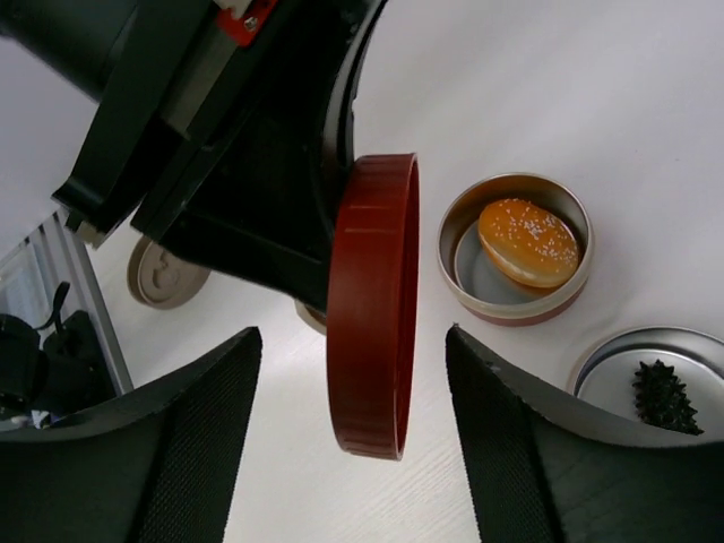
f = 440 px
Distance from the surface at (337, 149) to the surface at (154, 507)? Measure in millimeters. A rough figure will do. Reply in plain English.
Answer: Taking depth into account, the surface at (154, 507) and the surface at (337, 149) are 102 millimetres apart.
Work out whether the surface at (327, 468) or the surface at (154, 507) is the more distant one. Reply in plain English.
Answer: Of the surface at (327, 468) and the surface at (154, 507), the one with the larger depth is the surface at (327, 468).
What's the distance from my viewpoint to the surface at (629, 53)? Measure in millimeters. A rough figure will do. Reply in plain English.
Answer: The z-distance from the camera to the surface at (629, 53) is 400 millimetres.
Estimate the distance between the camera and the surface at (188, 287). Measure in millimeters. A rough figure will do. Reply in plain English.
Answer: The surface at (188, 287) is at a depth of 494 millimetres.
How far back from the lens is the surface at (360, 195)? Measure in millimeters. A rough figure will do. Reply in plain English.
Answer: The distance from the camera to the surface at (360, 195) is 134 millimetres.
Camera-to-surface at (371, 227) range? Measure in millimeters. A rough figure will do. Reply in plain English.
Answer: Seen from the camera, the surface at (371, 227) lies at a depth of 126 millimetres.
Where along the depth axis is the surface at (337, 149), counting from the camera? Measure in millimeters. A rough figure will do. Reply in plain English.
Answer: The depth of the surface at (337, 149) is 135 millimetres.
